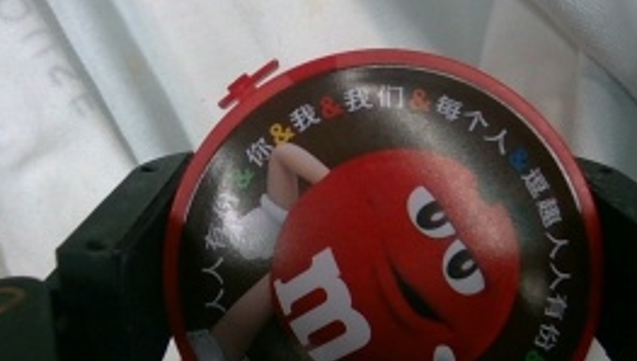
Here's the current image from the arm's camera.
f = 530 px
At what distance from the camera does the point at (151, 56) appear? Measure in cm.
16.6

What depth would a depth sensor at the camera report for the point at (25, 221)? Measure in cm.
15.7

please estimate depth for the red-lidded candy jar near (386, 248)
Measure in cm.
6.5

